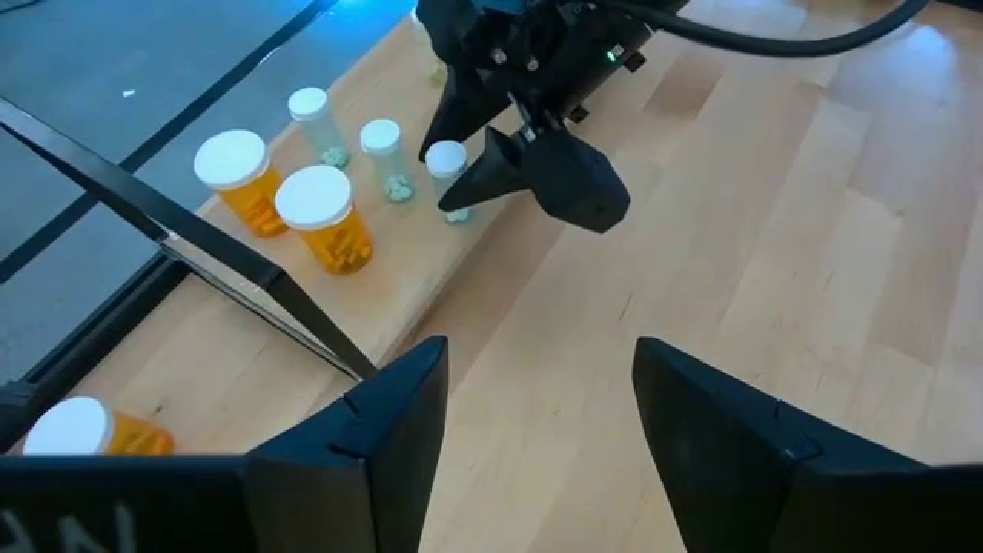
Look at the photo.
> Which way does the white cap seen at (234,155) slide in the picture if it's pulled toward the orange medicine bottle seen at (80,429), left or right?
left
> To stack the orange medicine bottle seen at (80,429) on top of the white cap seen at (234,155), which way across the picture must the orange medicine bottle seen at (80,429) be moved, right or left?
right
